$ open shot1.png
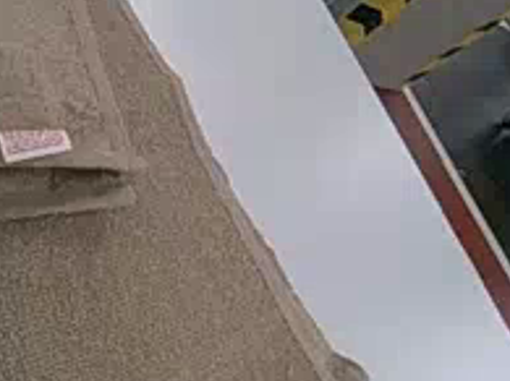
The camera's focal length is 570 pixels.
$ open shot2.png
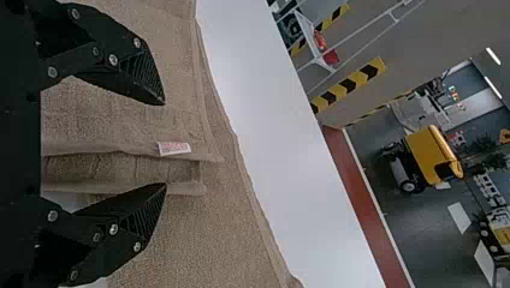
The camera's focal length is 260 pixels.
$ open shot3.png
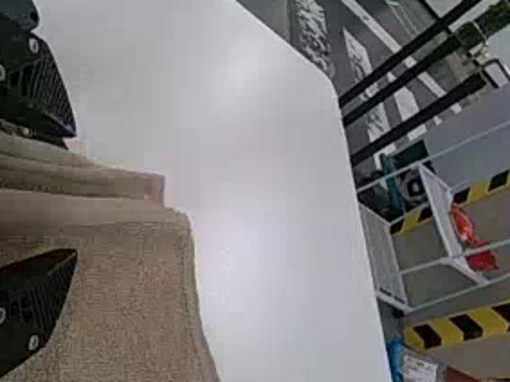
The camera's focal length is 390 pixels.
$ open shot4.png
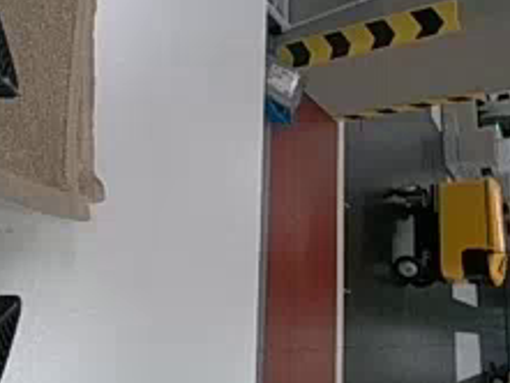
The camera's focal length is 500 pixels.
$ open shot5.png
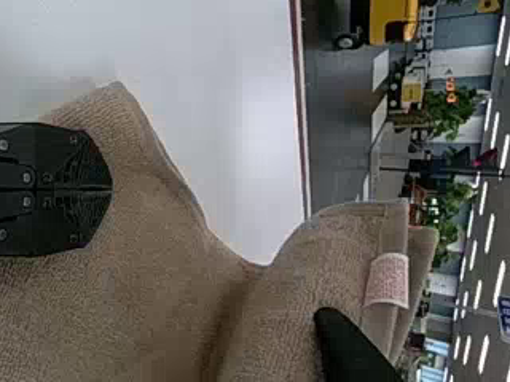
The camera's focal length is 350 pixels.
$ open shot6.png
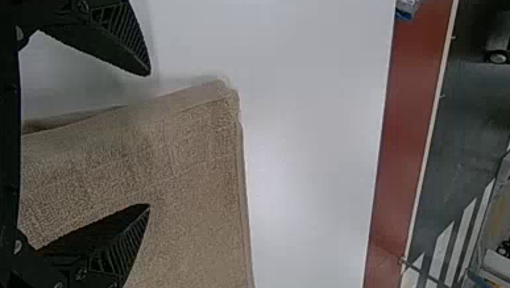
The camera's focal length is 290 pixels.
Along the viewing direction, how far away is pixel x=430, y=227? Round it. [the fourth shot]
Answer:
Around 4.06 metres.
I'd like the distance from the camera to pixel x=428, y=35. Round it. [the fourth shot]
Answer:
Around 2.13 metres.
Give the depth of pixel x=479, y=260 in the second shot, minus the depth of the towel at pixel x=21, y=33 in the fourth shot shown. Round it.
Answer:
4.96 metres.
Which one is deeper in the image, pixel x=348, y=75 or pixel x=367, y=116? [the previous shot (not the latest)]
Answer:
Pixel x=367, y=116.
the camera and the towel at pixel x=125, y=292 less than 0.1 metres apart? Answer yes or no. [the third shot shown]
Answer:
No.
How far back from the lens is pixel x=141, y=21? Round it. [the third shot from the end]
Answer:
Around 0.37 metres.
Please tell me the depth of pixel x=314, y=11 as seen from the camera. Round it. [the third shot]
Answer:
Around 3.77 metres.
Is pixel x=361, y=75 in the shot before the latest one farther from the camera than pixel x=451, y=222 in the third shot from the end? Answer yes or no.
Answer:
Yes.
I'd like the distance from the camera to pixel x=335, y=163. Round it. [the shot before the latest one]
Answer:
Around 4.07 metres.
